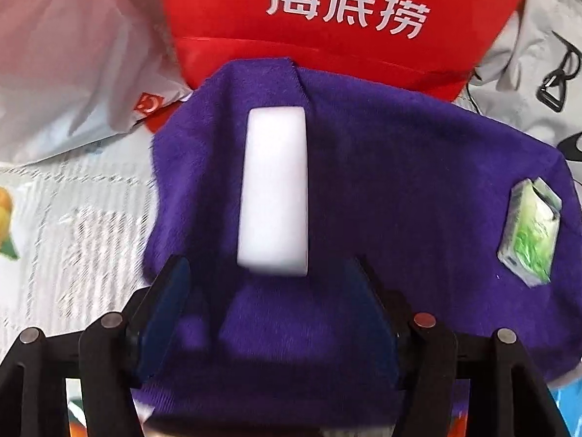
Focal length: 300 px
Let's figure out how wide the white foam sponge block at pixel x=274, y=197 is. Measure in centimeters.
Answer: 3.0 centimeters
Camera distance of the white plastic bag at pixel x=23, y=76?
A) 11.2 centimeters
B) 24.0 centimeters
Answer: A)
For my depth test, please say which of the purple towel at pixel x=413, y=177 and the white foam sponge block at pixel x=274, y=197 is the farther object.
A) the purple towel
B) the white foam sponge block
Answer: A)
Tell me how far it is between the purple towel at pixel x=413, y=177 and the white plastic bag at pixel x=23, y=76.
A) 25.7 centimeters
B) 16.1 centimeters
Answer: A)
